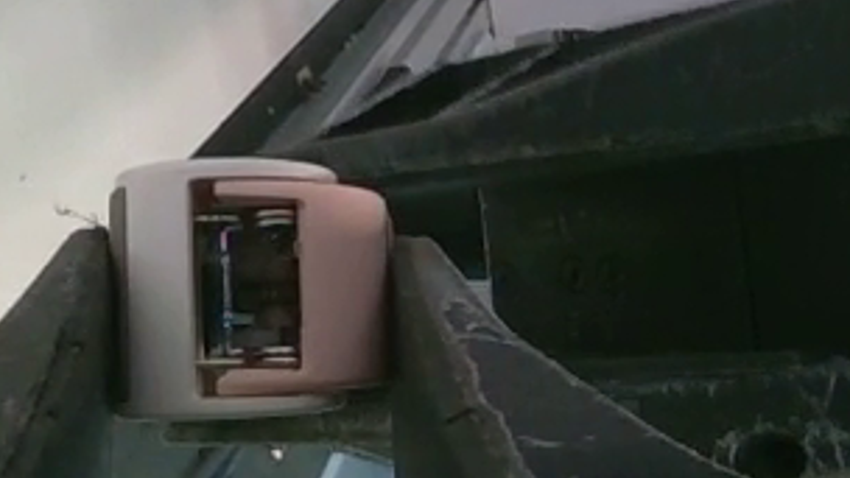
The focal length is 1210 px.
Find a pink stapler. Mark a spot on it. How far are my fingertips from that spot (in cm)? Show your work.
Where the fingertips would meet: at (258, 259), depth: about 14.9 cm
Pink stapler: at (253, 241), depth: about 12.9 cm
Ahead = object depth - fingertip depth = 12.9 - 14.9 = -2.0 cm
Right of the fingertips: about 0.0 cm
Down from the fingertips: about -0.4 cm
Straight-line distance = sqrt(ahead^2 + right^2 + down^2) = sqrt((-2.0)^2 + 0.0^2 + (-0.4)^2) = 2.0 cm
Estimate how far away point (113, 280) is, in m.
0.127
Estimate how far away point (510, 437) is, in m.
0.085
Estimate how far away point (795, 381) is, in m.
0.159
